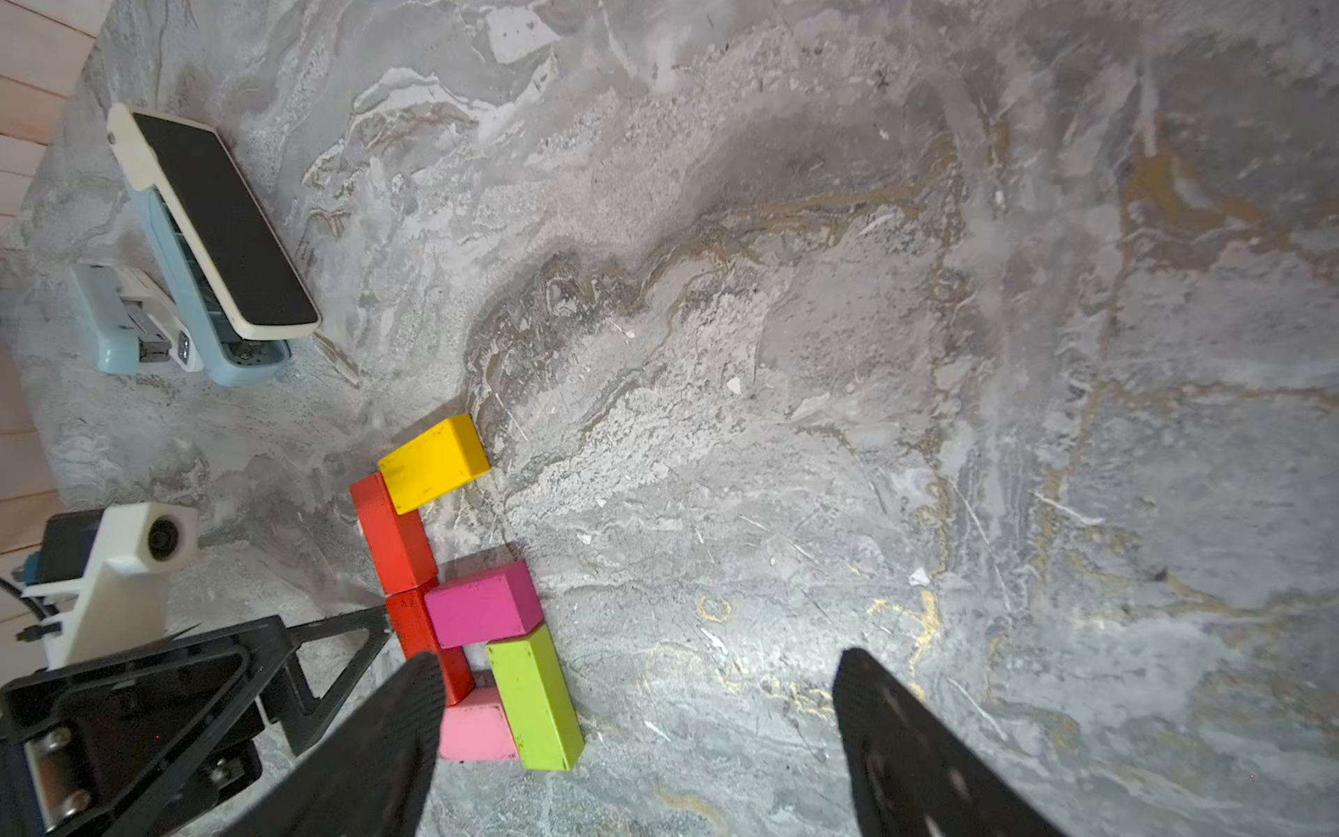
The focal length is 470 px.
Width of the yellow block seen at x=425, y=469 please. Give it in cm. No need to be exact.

3 centimeters

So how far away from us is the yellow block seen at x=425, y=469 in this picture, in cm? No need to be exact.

23 centimeters

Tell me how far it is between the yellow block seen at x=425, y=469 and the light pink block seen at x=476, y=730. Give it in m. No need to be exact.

0.13 meters

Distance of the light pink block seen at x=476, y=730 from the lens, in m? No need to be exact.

0.24 meters

